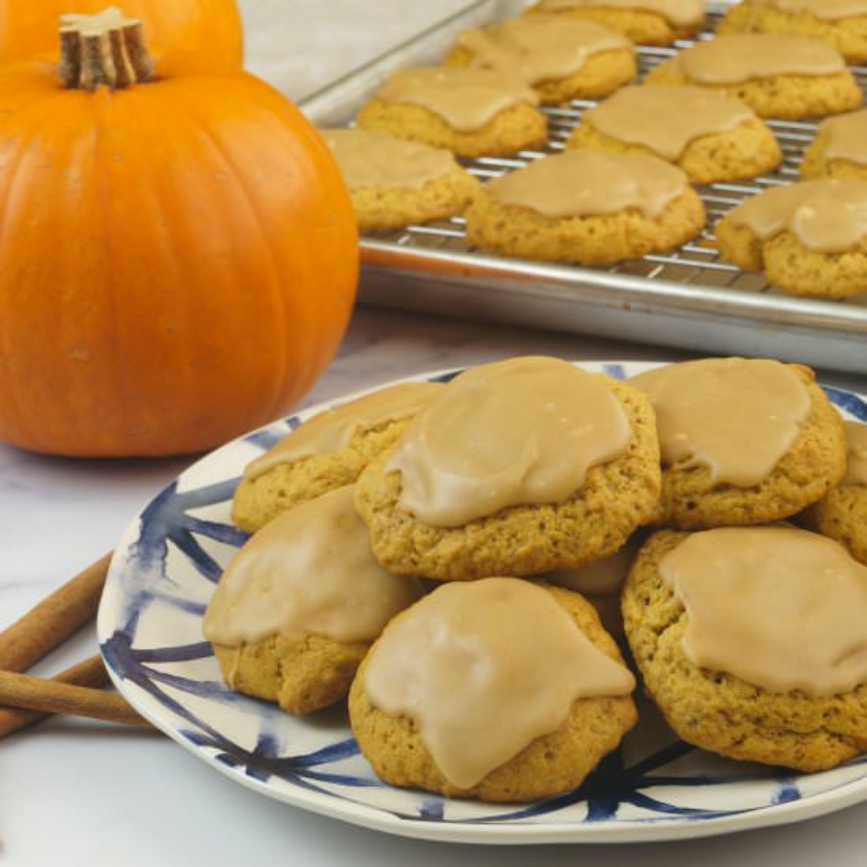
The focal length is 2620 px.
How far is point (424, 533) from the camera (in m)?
0.61
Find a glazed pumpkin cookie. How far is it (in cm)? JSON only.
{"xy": [514, 473], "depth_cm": 60.6}
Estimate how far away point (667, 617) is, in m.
0.60
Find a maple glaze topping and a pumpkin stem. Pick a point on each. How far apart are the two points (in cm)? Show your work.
Maple glaze topping: pixel (487, 673), depth ≈ 58.6 cm
Pumpkin stem: pixel (103, 51), depth ≈ 76.1 cm
Difference across the image ≈ 19.7 cm
Depth difference = 76.1 - 58.6 = 17.5 cm
Distance = sqrt(difference across the image^2 + depth difference^2) = sqrt(19.7^2 + 17.5^2) = 26.4 cm
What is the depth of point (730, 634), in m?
0.59
